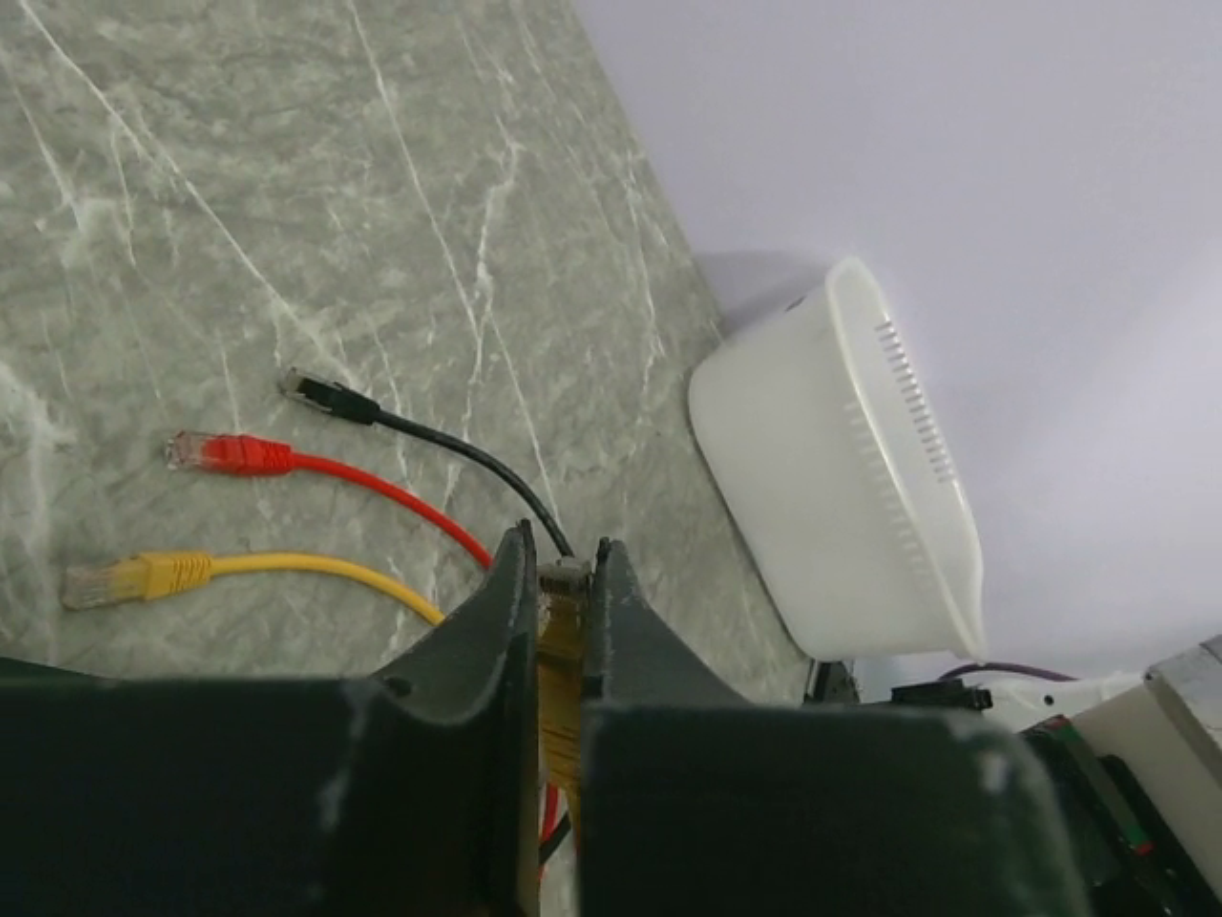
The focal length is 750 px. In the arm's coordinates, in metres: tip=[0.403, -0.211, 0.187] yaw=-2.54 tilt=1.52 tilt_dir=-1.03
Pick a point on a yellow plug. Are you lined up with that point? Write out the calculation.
Yellow plug: at (155, 574)
Going straight down, the gripper lands at: (167, 704)
Error right in the picture ≈ -0.023 m
Error up in the picture ≈ 0.032 m
Picture right, in the arm's axes = (cos(yaw), sin(yaw)) = (cos(-2.54), sin(-2.54)) = (-0.824, -0.566)
Picture up, in the arm's axes = (-sin(yaw), cos(yaw)) = (0.566, -0.824)
Move = error right × picture right + error up × picture up = -0.023 × (-0.824, -0.566) + 0.032 × (0.566, -0.824) = (0.037, -0.013) m
Goal = tip + move = (0.403, -0.211) + (0.037, -0.013) = (0.440, -0.224) m
Distance to move = √(0.037² + (-0.013)²) = 0.039 m
Lined up (within 0.02 m)? 0.039 ≥ 0.02, so no
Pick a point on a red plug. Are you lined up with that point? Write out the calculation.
Red plug: at (222, 453)
Going straight down, the gripper lands at: (167, 704)
Error right in the picture ≈ -0.016 m, after correcting for the viewing angle (in raw pixels, the point is right of the landing spot)
Error up in the picture ≈ 0.083 m
Picture right, in the arm's axes = (cos(yaw), sin(yaw)) = (cos(-2.54), sin(-2.54)) = (-0.824, -0.566)
Picture up, in the arm's axes = (-sin(yaw), cos(yaw)) = (0.566, -0.824)
Move = error right × picture right + error up × picture up = -0.016 × (-0.824, -0.566) + 0.083 × (0.566, -0.824) = (0.060, -0.059) m
Goal = tip + move = (0.403, -0.211) + (0.060, -0.059) = (0.463, -0.270) m
Distance to move = √(0.060² + (-0.059)²) = 0.084 m
Lined up (within 0.02 m)? 0.084 ≥ 0.02, so no
